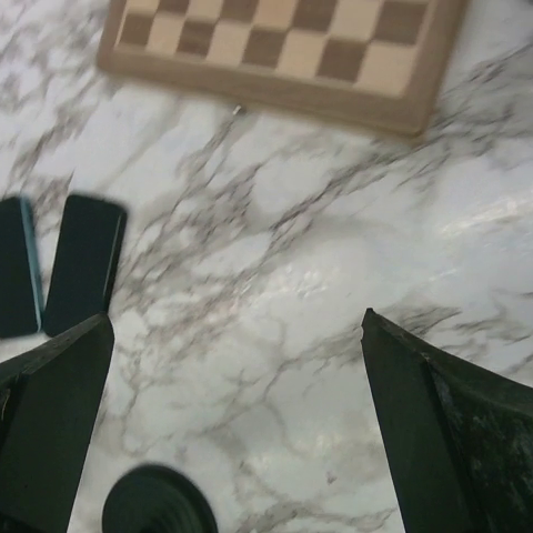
> To set a cup down as far from the phone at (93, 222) as possible, which side of the image should it go on, left or right?
right
> Would a small leftward shift of the gripper, as seen by the wrist camera, take it away from or toward the phone?
toward
